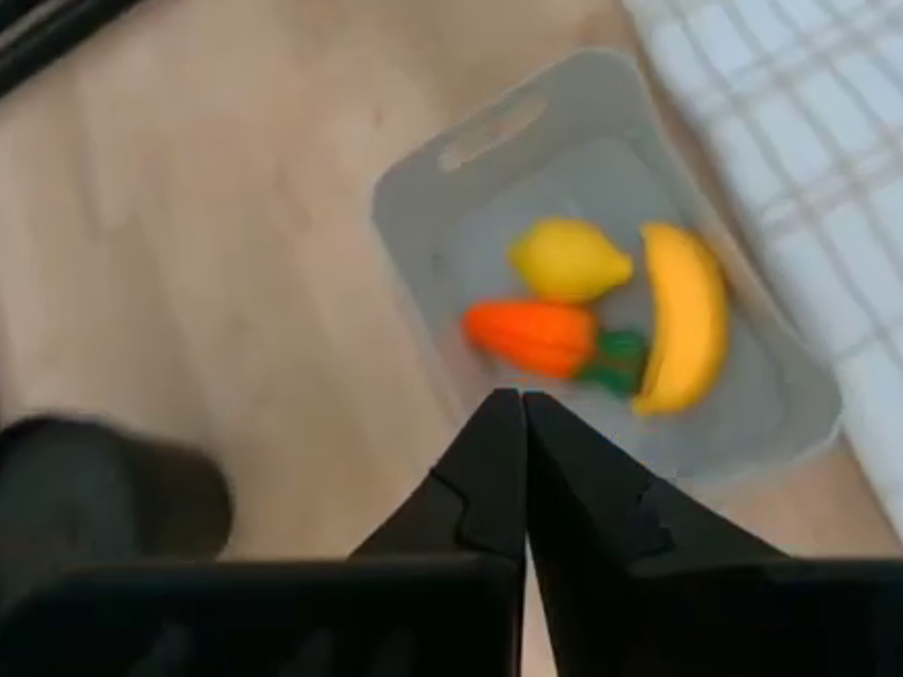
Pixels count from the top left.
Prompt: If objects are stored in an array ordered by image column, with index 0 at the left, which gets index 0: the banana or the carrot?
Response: the carrot

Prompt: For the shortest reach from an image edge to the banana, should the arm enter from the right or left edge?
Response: right

